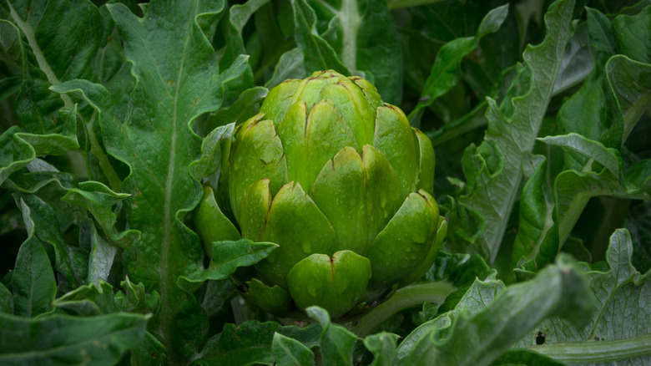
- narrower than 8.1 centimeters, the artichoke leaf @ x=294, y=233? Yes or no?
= yes
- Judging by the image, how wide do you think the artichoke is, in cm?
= 9.6
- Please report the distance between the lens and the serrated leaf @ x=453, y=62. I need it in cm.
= 50.1
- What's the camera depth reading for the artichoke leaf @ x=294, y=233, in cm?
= 37.7
